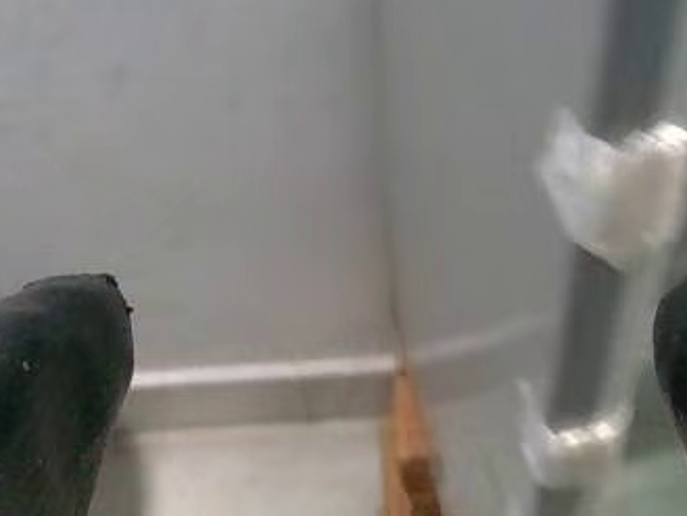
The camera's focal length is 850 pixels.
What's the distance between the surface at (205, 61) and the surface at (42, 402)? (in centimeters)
66.7cm

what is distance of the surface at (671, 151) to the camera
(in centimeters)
22.9cm

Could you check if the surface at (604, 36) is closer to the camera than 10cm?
no

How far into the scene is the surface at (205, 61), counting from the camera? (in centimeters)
71.2cm

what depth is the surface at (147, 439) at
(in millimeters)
989mm

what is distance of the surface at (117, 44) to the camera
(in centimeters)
70.0cm

